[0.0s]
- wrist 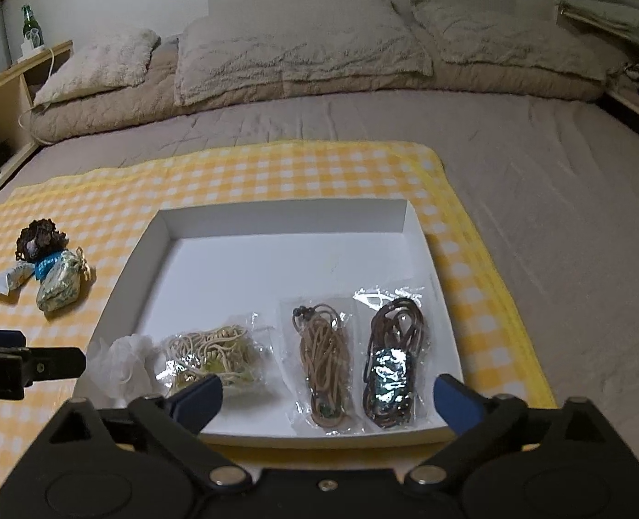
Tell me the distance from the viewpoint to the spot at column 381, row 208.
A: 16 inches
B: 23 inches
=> A: 16 inches
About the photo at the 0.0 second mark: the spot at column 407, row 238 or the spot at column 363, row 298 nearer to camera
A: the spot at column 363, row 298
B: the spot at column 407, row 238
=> A: the spot at column 363, row 298
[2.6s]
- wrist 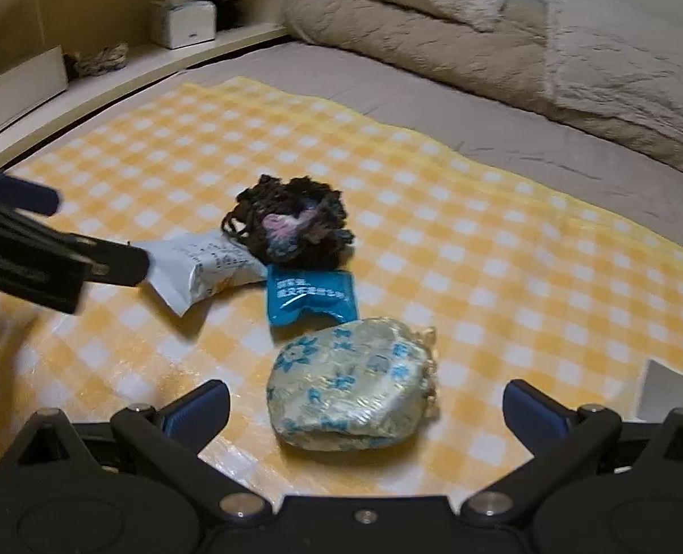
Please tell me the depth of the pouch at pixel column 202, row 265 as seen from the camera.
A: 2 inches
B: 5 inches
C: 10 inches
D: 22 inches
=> C: 10 inches
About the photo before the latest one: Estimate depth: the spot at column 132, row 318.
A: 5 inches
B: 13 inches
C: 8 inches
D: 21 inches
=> B: 13 inches
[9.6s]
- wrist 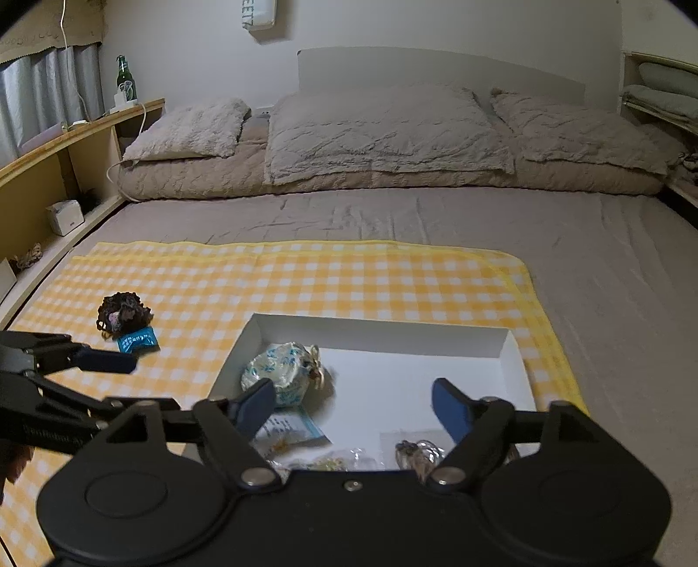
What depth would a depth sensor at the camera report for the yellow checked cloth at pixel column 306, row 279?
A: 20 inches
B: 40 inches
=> A: 20 inches
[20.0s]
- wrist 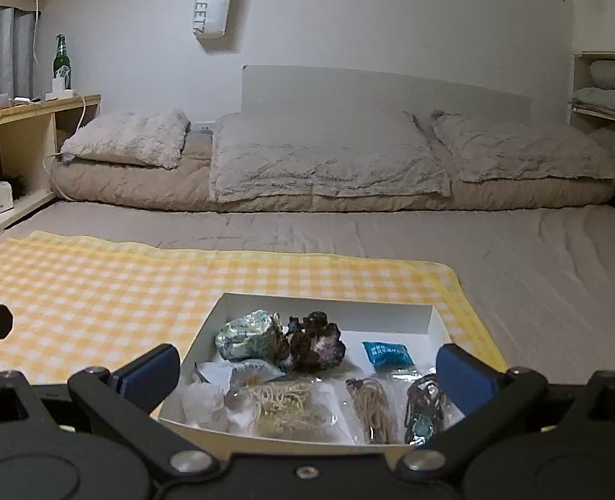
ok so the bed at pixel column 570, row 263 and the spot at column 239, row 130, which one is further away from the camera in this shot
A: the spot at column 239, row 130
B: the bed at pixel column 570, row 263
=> A: the spot at column 239, row 130
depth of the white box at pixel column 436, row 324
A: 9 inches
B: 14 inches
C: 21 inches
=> C: 21 inches
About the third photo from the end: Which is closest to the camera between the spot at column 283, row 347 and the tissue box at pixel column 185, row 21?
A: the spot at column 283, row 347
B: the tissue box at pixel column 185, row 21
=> A: the spot at column 283, row 347
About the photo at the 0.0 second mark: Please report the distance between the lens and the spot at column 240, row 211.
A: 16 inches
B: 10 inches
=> A: 16 inches
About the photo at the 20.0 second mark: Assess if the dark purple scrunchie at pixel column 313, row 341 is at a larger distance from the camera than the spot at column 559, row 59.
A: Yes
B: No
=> B: No
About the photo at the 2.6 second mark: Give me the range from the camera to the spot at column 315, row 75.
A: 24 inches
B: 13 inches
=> A: 24 inches
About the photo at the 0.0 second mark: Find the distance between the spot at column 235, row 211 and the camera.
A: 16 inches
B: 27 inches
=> A: 16 inches
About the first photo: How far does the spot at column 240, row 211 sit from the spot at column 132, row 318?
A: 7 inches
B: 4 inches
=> A: 7 inches
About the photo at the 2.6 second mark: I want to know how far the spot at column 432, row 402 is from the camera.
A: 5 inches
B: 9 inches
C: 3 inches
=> B: 9 inches
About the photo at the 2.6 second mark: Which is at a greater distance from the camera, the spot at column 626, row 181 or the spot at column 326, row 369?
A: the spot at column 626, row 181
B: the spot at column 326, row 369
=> A: the spot at column 626, row 181
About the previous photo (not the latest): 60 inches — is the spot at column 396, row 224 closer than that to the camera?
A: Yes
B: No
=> A: Yes
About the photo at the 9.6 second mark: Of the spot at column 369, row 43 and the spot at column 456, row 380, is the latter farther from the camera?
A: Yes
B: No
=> B: No
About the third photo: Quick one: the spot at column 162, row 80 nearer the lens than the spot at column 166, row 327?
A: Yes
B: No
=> B: No
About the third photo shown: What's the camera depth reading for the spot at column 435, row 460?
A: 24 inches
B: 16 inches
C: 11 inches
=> C: 11 inches
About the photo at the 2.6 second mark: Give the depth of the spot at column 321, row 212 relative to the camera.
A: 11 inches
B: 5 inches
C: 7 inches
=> A: 11 inches
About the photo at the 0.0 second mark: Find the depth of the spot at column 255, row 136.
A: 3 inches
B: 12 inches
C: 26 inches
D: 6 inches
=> C: 26 inches
